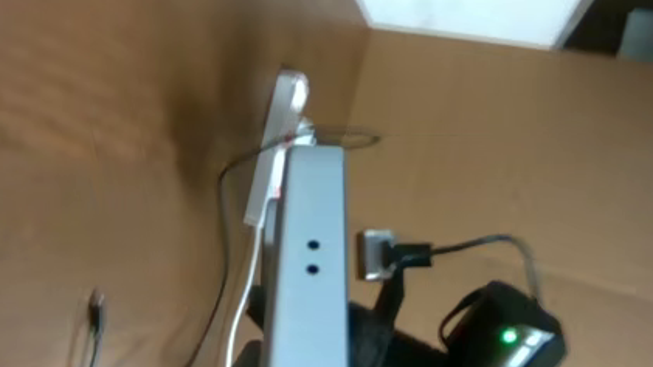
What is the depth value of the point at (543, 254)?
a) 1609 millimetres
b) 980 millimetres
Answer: b
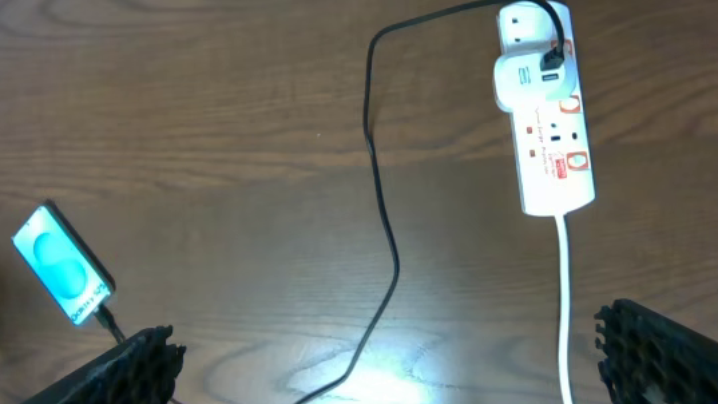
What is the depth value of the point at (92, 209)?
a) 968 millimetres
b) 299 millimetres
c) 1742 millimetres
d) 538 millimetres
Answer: d
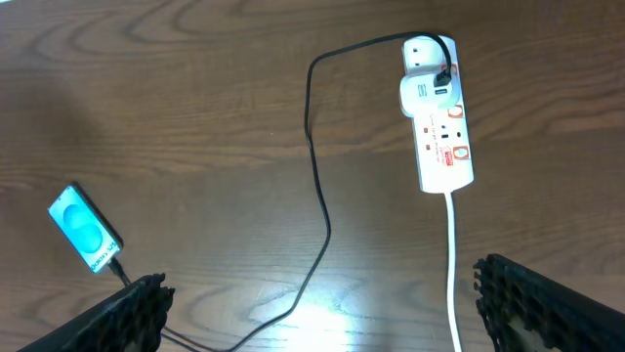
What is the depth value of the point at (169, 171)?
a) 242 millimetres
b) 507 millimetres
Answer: b
